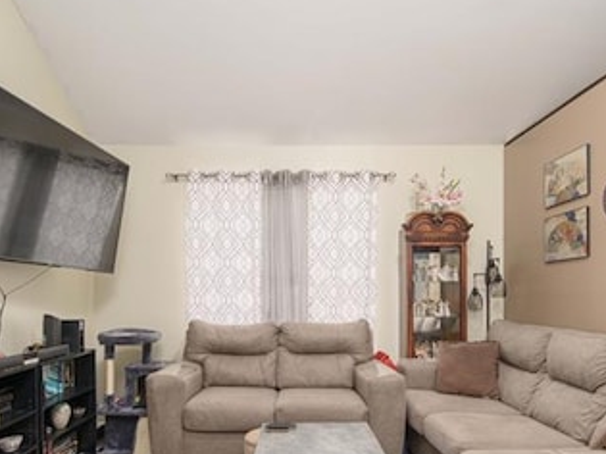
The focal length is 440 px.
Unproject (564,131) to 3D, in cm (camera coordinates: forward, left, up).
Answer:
(321, -184, 63)

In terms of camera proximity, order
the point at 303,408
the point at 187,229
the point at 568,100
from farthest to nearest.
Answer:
the point at 187,229 → the point at 568,100 → the point at 303,408

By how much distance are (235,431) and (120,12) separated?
274 cm

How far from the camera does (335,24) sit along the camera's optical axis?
2999mm

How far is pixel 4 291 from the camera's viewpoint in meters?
2.61

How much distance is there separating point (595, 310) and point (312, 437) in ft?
6.53

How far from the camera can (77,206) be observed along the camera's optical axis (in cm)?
282

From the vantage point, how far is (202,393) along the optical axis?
114 inches

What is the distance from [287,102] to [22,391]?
2637 mm

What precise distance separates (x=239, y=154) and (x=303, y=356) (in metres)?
1.84

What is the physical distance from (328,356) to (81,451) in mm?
1840

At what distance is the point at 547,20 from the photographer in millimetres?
2858

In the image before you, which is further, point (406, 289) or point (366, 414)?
point (406, 289)

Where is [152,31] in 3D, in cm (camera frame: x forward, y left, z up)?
(307, 98, 123)

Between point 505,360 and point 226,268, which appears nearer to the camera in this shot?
point 505,360

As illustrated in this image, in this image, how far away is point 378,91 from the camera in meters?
3.44

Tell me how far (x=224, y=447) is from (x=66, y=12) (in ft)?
9.57

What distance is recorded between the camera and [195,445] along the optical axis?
8.52ft

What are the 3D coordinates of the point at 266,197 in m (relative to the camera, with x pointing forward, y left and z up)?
(3.83, 0.32, 0.21)

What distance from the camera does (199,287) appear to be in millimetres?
3758

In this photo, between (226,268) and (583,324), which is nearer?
(583,324)

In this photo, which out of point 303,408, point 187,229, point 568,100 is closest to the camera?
point 303,408

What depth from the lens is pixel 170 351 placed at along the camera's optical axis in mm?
3716
